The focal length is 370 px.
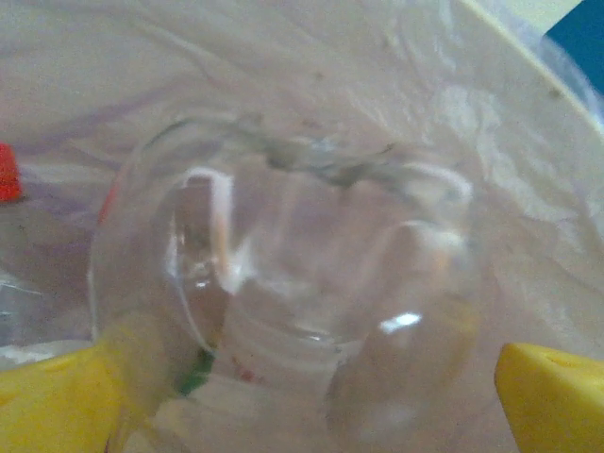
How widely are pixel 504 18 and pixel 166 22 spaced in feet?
0.311

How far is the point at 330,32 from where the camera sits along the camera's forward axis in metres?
0.110

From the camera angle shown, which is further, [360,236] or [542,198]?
[360,236]

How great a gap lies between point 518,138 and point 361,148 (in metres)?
0.051

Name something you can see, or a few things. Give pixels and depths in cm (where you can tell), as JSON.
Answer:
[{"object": "clear bottle", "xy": [302, 283]}, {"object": "red cap", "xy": [8, 175], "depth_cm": 12.6}]

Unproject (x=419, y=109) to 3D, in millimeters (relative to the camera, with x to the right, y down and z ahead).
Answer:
(37, -37, 118)

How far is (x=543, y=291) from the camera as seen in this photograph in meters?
0.119

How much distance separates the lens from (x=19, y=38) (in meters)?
0.101

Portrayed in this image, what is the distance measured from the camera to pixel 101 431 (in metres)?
0.086

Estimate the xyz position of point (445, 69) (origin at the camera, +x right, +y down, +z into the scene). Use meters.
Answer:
(0.042, -0.046, 0.108)

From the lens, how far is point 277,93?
13.0 centimetres

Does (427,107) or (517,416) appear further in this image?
(427,107)

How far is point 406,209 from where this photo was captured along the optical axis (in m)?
0.137

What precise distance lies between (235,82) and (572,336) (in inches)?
5.38

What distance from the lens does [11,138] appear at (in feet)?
0.396

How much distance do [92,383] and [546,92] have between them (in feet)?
0.444

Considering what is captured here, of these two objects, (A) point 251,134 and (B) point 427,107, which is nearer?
(B) point 427,107

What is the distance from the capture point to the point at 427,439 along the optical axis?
0.505 feet
